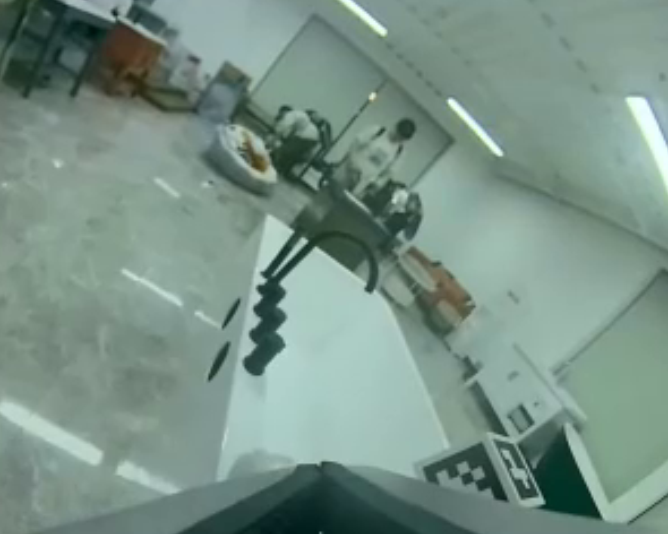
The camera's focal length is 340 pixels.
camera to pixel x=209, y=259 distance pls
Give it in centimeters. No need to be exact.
199
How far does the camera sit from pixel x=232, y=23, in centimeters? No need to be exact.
512
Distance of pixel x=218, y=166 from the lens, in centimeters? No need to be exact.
354
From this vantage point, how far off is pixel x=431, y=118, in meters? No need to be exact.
6.06
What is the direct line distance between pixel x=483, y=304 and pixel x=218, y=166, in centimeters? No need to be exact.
390
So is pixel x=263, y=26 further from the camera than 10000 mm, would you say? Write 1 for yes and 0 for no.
0
